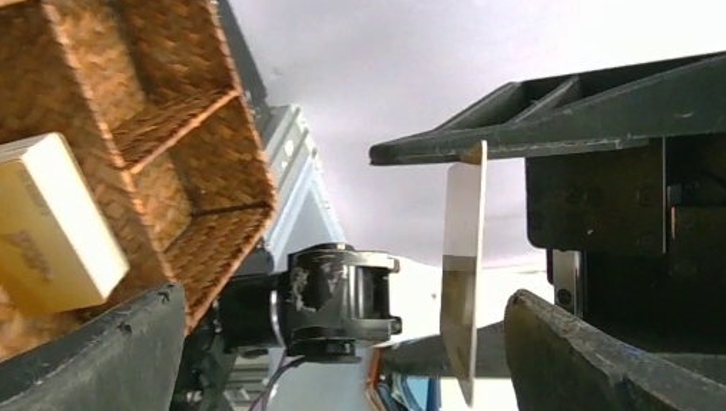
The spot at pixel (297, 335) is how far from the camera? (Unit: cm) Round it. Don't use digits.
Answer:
forty-five centimetres
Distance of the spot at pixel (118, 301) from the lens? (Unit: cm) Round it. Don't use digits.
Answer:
thirty-five centimetres
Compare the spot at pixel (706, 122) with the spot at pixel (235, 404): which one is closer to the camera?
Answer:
the spot at pixel (706, 122)
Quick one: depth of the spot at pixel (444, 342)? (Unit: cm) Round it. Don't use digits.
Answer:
eighteen centimetres
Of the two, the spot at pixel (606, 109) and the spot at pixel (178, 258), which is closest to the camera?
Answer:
the spot at pixel (606, 109)
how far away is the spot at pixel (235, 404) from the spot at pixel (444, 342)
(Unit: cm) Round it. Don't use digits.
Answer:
thirty-nine centimetres
